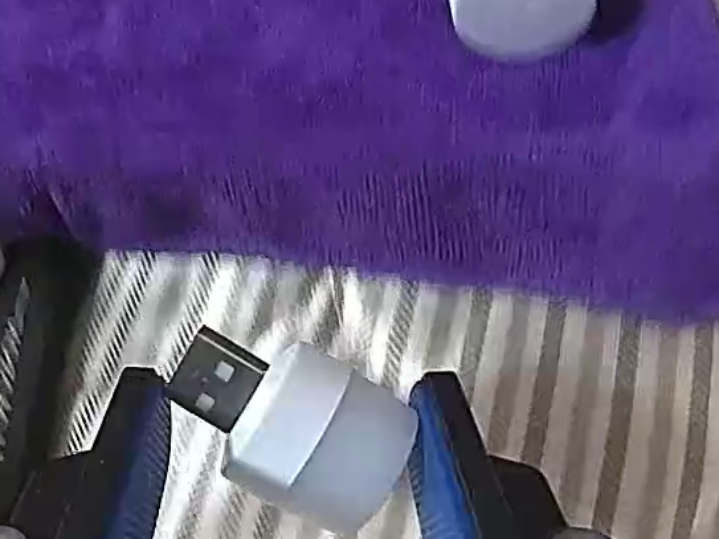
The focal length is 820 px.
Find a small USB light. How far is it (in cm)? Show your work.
Position in the image: (302, 436)
Edge pixels: (176, 367), (398, 478)
Size in pixels = sqrt((398 - 176)^2 + (478 - 367)^2) = 248 px
Physical size: about 3.5 cm
Distance from the camera = focal length * physical size / size in pixels = 820 * 3.5 / 248 = 11.6 cm
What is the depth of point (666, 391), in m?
0.146
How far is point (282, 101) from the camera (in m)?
0.210
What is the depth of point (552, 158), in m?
0.142
